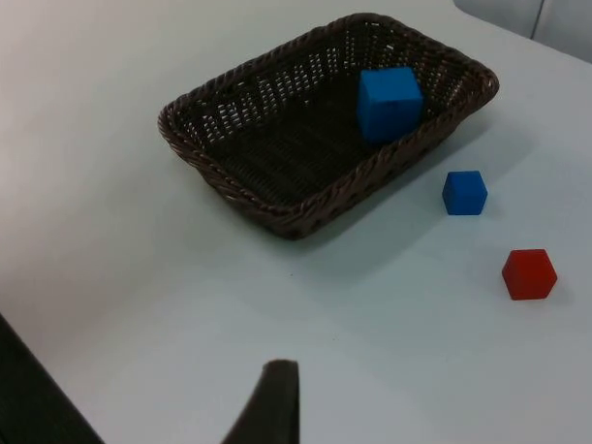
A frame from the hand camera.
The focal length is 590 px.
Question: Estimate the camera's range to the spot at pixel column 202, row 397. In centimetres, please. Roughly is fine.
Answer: 42 centimetres

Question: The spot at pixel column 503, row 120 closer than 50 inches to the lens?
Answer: Yep

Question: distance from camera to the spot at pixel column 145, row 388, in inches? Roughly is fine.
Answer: 17 inches

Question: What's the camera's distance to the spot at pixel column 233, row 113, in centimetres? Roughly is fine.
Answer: 59 centimetres

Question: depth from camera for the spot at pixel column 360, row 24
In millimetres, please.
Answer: 651 millimetres

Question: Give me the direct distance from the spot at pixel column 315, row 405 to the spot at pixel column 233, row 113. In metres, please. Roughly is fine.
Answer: 0.30 metres

